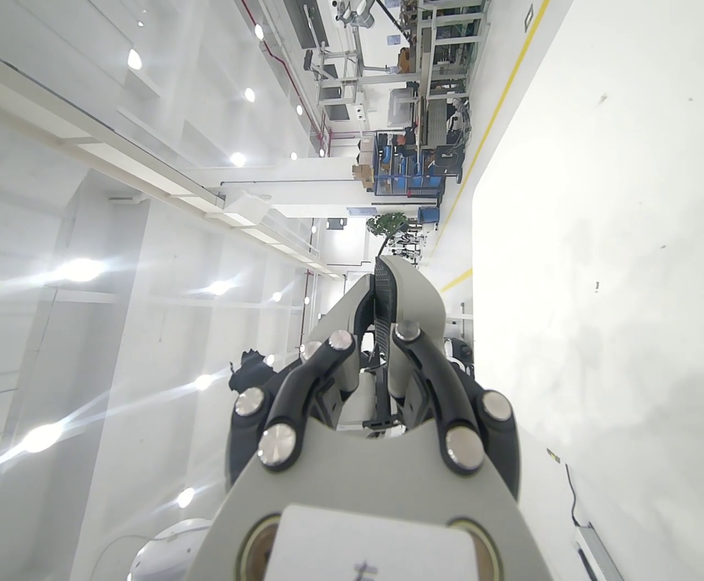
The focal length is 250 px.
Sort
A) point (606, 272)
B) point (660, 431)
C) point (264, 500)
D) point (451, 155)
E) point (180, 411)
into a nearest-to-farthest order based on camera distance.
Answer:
point (264, 500), point (660, 431), point (606, 272), point (451, 155), point (180, 411)

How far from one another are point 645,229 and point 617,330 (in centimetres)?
9.7

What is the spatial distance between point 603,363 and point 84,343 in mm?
5799

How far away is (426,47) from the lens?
3.135m

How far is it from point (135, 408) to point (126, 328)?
4.468ft

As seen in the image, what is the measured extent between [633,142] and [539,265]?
0.187m

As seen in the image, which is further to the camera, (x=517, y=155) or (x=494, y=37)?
(x=494, y=37)

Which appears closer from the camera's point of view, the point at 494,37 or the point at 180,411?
the point at 494,37

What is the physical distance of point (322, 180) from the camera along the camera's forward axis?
17.733 feet

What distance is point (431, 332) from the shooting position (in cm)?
9.8

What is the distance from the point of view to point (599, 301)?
0.858ft

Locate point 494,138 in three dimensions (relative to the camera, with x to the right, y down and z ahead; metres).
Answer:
(1.220, -1.343, 2.460)

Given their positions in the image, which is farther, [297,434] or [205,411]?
[205,411]

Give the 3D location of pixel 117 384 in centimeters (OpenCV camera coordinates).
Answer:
(-414.2, 182.4, 396.5)

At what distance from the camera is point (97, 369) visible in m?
3.778

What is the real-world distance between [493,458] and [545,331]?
0.369 metres

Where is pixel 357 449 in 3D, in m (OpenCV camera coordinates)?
(-0.004, 0.044, 0.060)

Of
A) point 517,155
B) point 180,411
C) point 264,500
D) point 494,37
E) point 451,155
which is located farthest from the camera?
point 180,411

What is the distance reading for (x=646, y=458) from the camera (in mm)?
203

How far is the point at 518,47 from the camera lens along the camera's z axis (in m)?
1.998

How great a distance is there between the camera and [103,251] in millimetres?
3958

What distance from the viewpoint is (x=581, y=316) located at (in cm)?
28.6

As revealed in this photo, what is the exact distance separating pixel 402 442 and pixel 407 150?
4938mm
